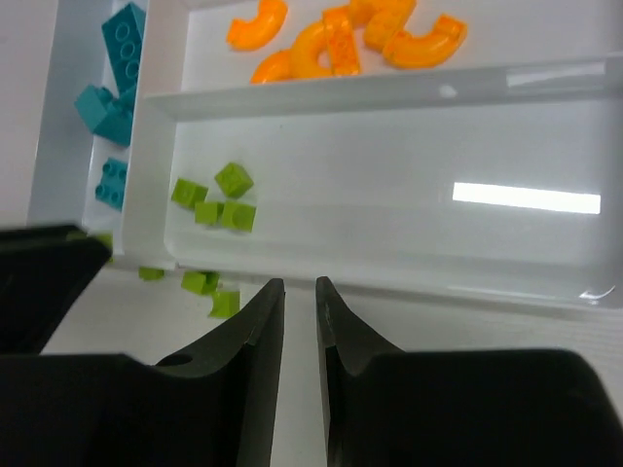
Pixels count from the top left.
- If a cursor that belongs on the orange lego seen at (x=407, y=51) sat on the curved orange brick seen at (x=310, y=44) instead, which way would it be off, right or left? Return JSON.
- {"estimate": "left"}
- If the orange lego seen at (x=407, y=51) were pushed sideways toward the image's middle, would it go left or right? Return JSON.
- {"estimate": "left"}
